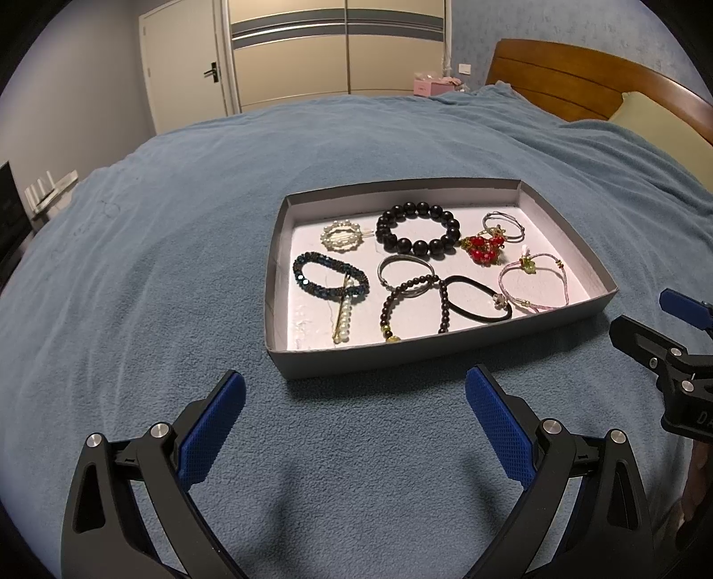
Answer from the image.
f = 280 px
The side of the image the blue cover at pixel <133, 267> must move toward to reach the pearl clip is the right.
Horizontal move in the image needed to bring the shallow grey box at pixel <347, 364> to the blue cover at pixel <133, 267>: left.
Considering only the image's vertical axis, the way the shallow grey box at pixel <347, 364> lies from the pearl clip is down.
Looking at the image, the shallow grey box at pixel <347, 364> is positioned relative to the blue cover at pixel <133, 267> in this vertical direction: down.
Pushing the blue cover at pixel <133, 267> to the shallow grey box at pixel <347, 364> moves it, in depth from the camera, closer
Camera depth of the pearl clip relative to the shallow grey box at pixel <347, 364>: farther.
